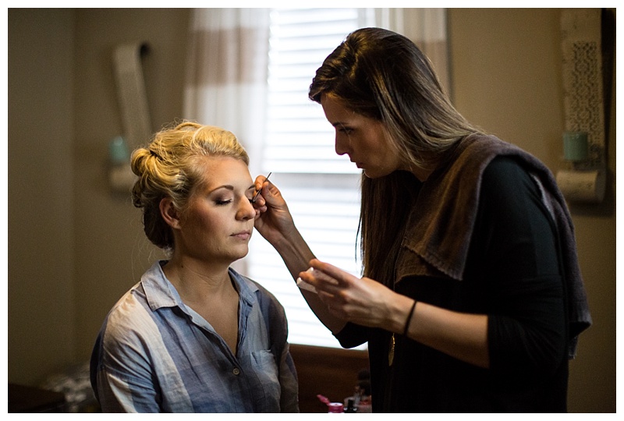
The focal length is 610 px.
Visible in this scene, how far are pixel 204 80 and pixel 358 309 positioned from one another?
2.11 meters

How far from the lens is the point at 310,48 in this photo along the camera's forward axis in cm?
286

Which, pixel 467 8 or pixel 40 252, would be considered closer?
pixel 467 8

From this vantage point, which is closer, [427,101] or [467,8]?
[427,101]

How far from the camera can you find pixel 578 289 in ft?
3.87

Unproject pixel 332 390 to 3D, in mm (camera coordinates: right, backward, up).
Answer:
(77, -2279, -668)

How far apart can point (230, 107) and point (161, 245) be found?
141 centimetres

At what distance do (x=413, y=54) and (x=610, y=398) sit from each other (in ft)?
6.17

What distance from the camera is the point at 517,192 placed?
43.3 inches

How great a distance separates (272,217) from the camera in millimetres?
1659

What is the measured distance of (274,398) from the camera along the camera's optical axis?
1575 millimetres

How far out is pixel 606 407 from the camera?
95.4 inches

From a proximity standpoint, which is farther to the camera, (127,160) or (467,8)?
(127,160)

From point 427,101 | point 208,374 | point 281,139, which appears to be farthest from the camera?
point 281,139

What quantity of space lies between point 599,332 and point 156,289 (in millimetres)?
1815

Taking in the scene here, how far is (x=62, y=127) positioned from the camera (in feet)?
10.8

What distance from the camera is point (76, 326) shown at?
134 inches

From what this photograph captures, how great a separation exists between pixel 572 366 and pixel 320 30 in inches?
71.8

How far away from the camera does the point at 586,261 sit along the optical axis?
8.03 feet

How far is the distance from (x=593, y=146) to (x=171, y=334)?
175 cm

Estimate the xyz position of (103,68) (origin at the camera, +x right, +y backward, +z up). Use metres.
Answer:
(-1.11, -3.26, 0.76)

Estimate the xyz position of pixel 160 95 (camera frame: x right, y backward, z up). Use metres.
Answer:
(-0.78, -3.17, 0.59)

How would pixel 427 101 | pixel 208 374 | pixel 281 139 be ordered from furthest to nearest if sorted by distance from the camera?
pixel 281 139 → pixel 208 374 → pixel 427 101
